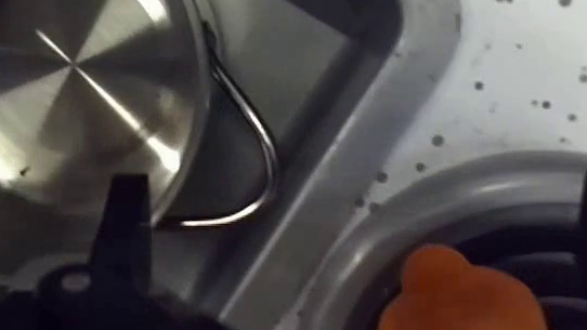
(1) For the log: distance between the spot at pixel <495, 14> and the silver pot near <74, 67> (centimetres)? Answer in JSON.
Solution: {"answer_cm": 14.7}
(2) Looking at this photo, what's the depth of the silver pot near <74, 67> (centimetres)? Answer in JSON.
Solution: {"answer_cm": 27.9}
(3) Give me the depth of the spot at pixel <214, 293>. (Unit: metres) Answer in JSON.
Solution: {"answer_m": 0.248}
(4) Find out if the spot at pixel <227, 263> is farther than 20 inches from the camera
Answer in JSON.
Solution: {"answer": false}
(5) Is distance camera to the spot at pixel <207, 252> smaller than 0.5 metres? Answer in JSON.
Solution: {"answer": true}
